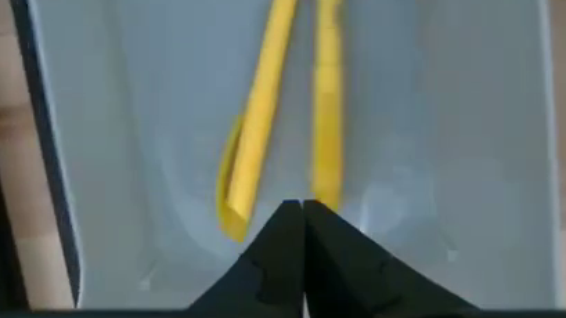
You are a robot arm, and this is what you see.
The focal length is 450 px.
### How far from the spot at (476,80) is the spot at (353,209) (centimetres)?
7.2 centimetres

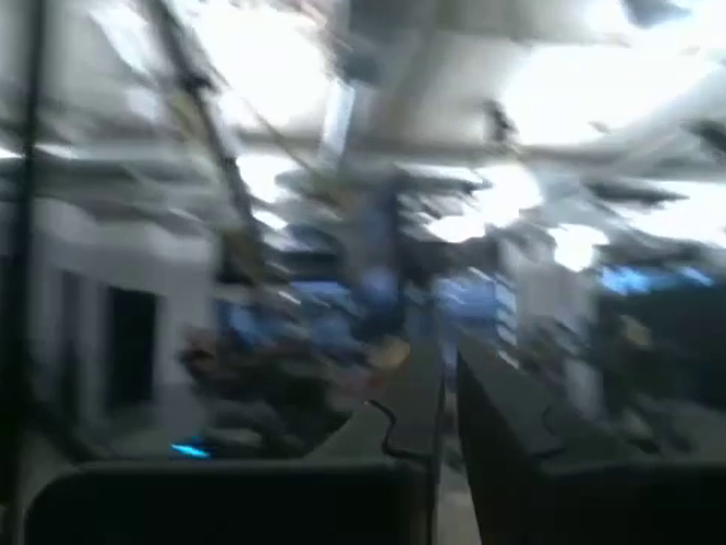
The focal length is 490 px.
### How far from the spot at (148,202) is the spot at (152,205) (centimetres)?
3.4 centimetres

